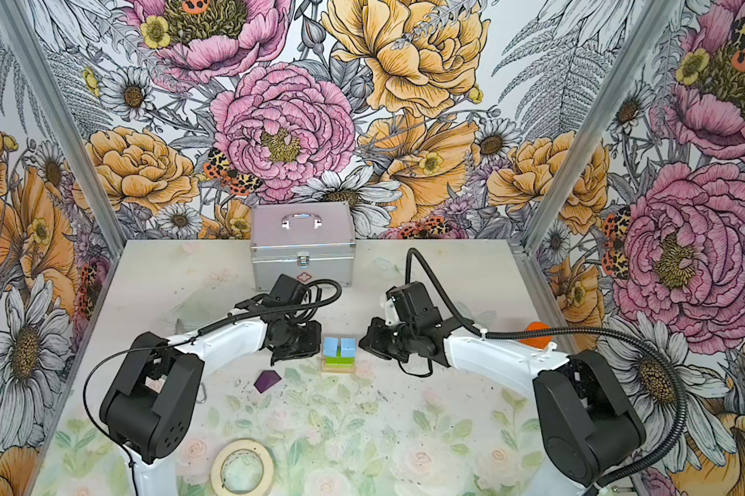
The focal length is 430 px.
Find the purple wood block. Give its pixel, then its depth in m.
(268, 378), 0.951 m
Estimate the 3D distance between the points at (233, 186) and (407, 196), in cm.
46.2
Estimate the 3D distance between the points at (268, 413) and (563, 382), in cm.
58.9
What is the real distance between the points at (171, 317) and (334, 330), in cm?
40.2
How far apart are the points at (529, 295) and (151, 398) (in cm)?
98.1
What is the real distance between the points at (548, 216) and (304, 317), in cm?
79.1
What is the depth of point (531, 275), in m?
1.197
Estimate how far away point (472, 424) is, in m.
0.905
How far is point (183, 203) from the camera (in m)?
1.161
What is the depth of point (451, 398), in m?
0.942
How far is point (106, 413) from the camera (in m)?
0.513
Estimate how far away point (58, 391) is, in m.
0.964
